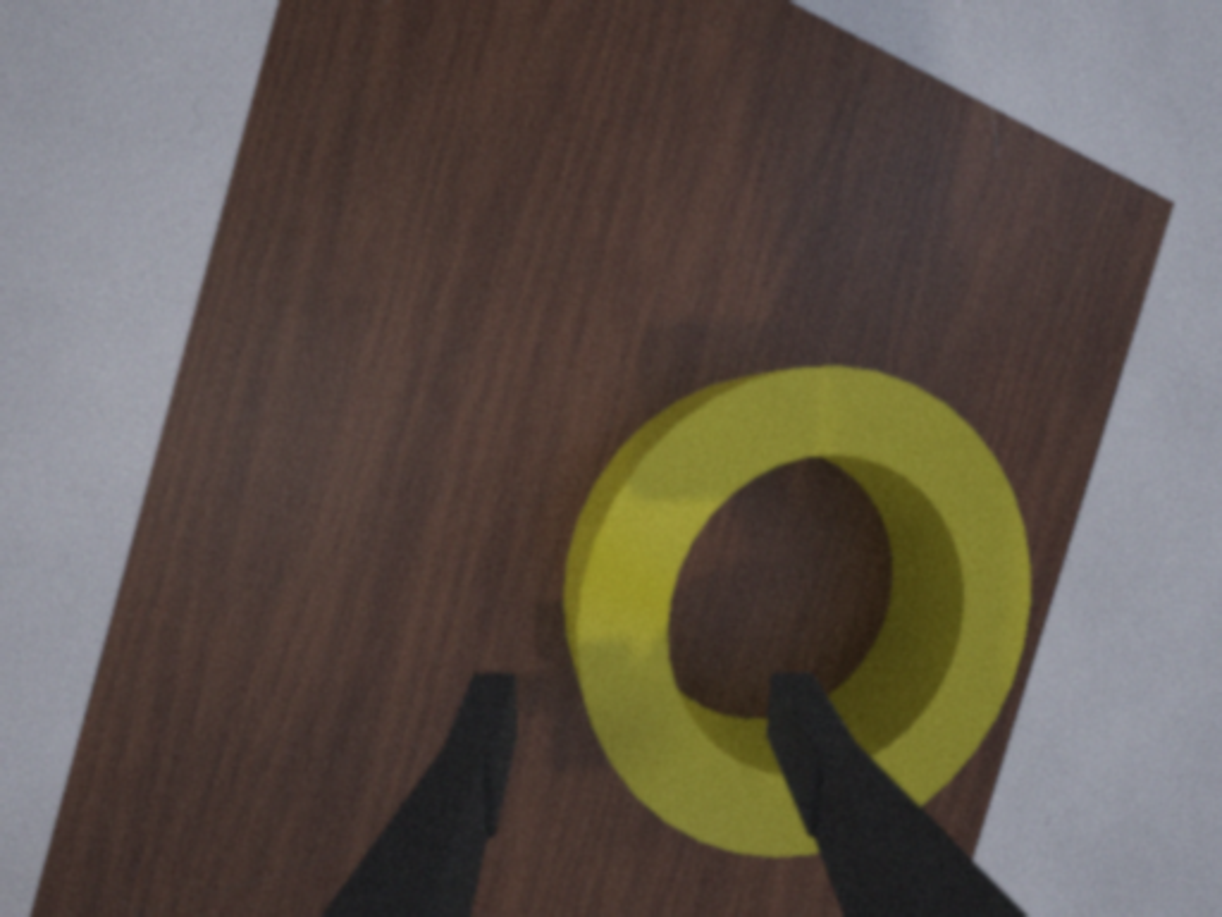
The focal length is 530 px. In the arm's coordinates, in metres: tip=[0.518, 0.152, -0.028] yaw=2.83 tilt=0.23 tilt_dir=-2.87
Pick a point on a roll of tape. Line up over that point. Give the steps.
Roll of tape: pixel (917, 648)
Going straight down, the gripper lands at: (623, 665)
Error right in the image: about 0.083 m
Error up in the image: about -0.008 m, after correcting for the viewing angle (in raw pixels, the point is above the landing spot)
Image right, in the arm's axes = (cos(yaw), sin(yaw)) = (cos(2.83), sin(2.83)) = (-0.952, 0.307)
Image up, in the arm's axes = (-sin(yaw), cos(yaw)) = (-0.307, -0.952)
Move = error right * image right + error up * image up = 0.083 * (-0.952, 0.307) + (-0.008) * (-0.307, -0.952) = (-0.077, 0.033) m
New position = tip + move = (0.518, 0.152) + (-0.077, 0.033) = (0.441, 0.185) m
Distance to move = sqrt((-0.077)^2 + 0.033^2) = 0.084 m
Lined up before the move (within 0.02 m)? 0.084 >= 0.02, so no
